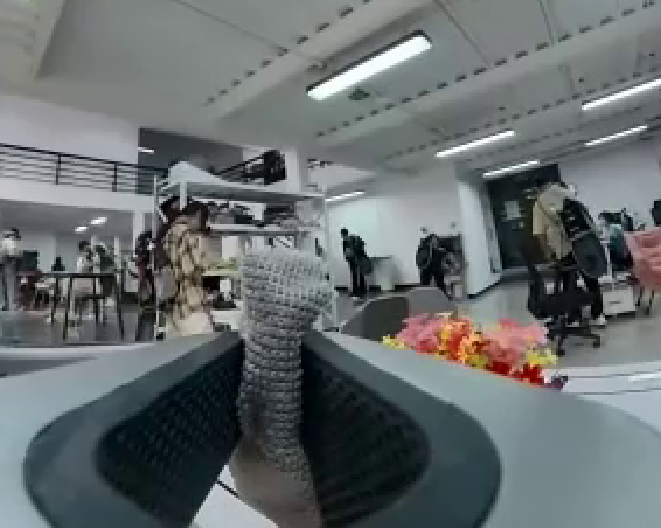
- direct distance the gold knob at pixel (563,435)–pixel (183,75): Gold knob not visible
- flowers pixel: (477,344)
